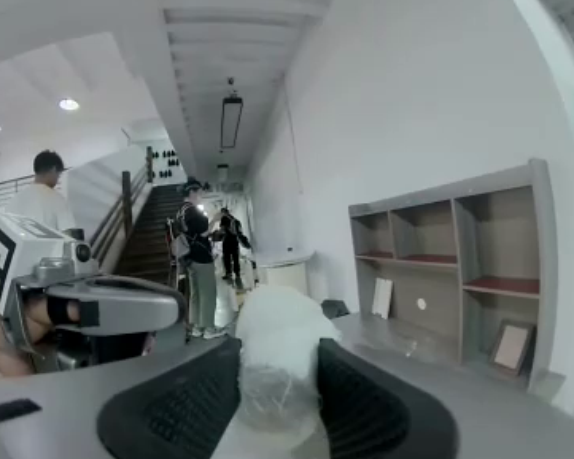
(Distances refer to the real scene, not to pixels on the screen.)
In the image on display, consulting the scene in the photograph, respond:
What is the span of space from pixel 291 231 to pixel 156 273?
7.726ft

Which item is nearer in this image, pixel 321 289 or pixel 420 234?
pixel 420 234

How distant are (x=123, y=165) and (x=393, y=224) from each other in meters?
5.360

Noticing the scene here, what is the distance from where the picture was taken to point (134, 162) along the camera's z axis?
5.064m

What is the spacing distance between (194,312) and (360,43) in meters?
2.588

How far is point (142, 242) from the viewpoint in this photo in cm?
403.3

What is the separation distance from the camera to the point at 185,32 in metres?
1.511

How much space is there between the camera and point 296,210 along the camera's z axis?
2449mm

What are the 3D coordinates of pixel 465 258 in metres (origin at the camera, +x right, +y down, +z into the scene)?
(0.561, 0.094, 0.654)

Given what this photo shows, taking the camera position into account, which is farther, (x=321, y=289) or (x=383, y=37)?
(x=321, y=289)

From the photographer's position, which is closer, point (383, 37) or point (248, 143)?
point (383, 37)

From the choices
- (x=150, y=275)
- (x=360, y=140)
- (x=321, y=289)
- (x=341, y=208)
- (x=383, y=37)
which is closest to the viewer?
(x=383, y=37)

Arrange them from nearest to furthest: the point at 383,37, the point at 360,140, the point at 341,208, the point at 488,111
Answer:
the point at 488,111 < the point at 383,37 < the point at 360,140 < the point at 341,208

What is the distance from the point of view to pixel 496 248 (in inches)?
24.73

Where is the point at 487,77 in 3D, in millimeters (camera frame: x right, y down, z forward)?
(635, -478, 543)

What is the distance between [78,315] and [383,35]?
4.629 feet

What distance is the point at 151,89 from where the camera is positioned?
1.887m

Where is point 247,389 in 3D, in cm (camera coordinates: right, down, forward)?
(-1.8, 7.3, 9.7)

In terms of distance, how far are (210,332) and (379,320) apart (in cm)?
169.5

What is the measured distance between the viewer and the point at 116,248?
361.4cm

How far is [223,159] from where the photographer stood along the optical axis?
14.793 feet

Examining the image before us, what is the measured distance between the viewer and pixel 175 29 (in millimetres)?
1453

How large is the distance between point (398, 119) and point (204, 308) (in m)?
2.252
